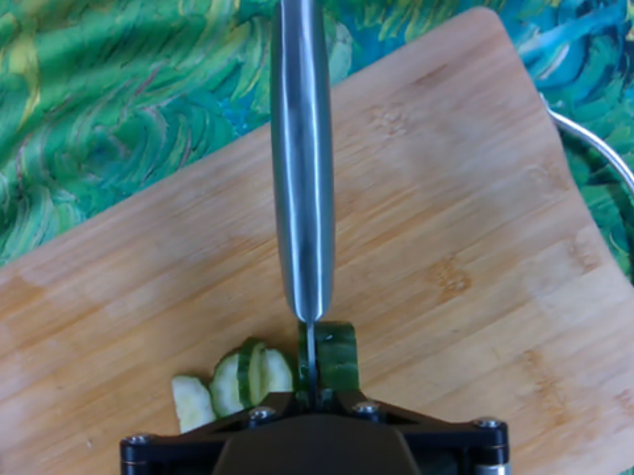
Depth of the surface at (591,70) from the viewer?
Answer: 300 mm.
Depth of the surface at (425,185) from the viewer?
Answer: 290 mm.
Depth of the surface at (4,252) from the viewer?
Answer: 306 mm.
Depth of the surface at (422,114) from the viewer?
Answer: 288 mm.
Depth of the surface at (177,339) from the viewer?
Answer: 294 mm.
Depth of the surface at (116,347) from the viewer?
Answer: 294 mm.
